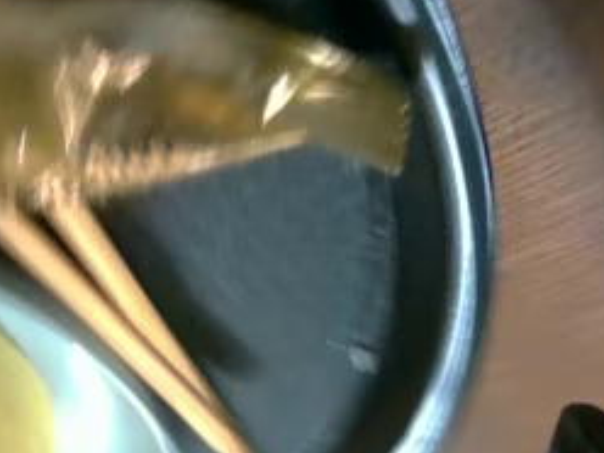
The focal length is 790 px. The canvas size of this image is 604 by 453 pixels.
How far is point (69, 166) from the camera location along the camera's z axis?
127mm

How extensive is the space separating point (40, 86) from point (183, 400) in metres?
0.11

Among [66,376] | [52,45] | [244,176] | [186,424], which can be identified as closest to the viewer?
[52,45]

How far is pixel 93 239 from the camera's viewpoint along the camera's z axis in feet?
0.55

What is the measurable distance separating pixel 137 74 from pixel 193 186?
0.05m

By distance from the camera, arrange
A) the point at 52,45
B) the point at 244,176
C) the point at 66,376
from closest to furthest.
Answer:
the point at 52,45 < the point at 244,176 < the point at 66,376

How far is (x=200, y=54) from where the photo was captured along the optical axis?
0.12 meters

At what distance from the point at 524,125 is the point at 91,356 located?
107 mm

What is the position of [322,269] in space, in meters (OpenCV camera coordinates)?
(0.004, 0.009, 0.183)

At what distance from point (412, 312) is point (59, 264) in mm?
80

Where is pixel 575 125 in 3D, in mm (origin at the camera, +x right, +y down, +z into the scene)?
(53, -20, 165)

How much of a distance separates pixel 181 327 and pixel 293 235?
0.134ft

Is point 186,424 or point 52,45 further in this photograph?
point 186,424

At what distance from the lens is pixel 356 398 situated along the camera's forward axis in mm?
214

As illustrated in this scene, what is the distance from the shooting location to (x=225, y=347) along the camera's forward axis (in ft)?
0.66

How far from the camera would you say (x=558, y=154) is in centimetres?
16.9

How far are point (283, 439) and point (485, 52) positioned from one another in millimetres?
125

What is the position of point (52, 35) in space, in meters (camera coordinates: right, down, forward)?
(-0.037, -0.029, 0.113)

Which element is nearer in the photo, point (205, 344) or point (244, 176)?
point (244, 176)

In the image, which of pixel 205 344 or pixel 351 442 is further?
pixel 351 442

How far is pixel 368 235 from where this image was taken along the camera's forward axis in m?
0.18

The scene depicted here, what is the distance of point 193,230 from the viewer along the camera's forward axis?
0.17m

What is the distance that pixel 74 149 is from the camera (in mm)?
125
